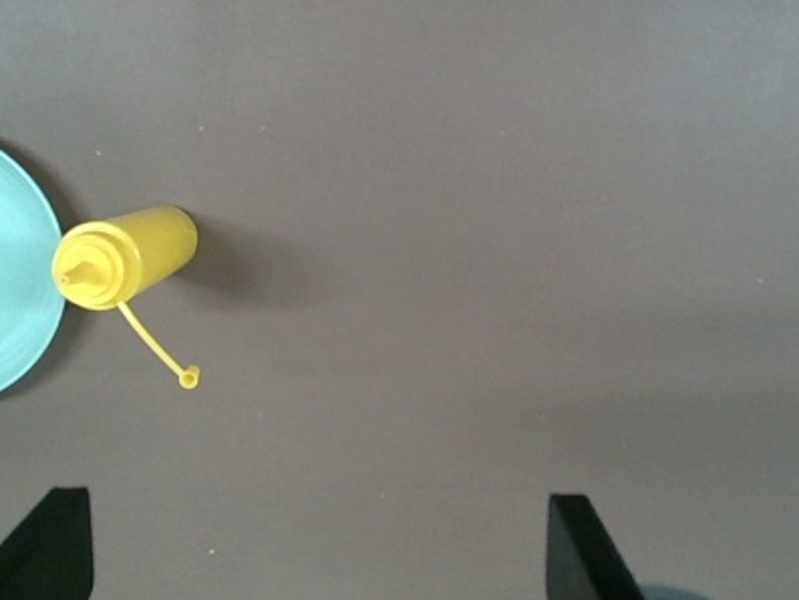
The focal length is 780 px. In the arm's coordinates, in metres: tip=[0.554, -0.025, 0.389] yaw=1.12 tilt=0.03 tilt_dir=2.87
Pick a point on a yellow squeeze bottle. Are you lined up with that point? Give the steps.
Yellow squeeze bottle: at (115, 258)
Spot straight below the gripper: (360, 263)
Gap right in the picture ≈ -0.125 m
Gap up in the picture ≈ 0.024 m
Picture right, in the arm's axes = (cos(yaw), sin(yaw)) = (cos(1.12), sin(1.12)) = (0.436, 0.900)
Picture up, in the arm's axes = (-sin(yaw), cos(yaw)) = (-0.900, 0.436)
Move = gap right * picture right + gap up * picture up = -0.125 * (0.436, 0.900) + 0.024 * (-0.900, 0.436) = (-0.076, -0.102) m
Target = tip + move = (0.554, -0.025) + (-0.076, -0.102) = (0.478, -0.127) m
Distance to move = sqrt((-0.076)^2 + (-0.102)^2) = 0.127 m
Lined up (within 0.02 m)? 0.127 >= 0.02, so no
